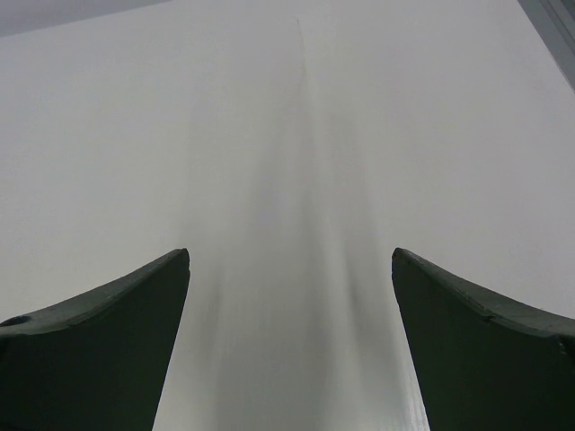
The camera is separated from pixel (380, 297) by 0.236 m.
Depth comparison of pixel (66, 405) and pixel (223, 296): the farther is pixel (223, 296).
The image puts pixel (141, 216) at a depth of 0.298 m.
